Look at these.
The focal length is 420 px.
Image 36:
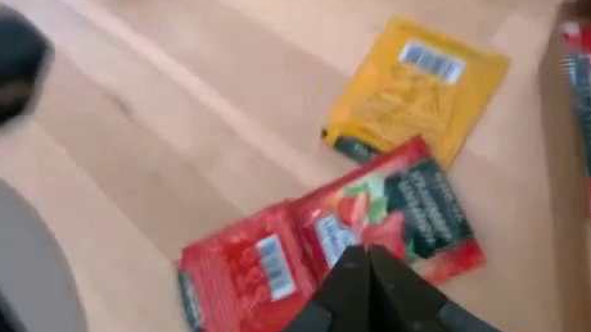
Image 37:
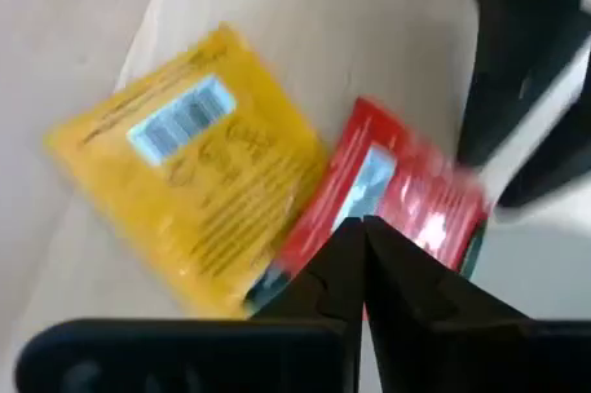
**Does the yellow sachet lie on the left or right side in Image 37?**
left

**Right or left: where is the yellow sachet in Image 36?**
right

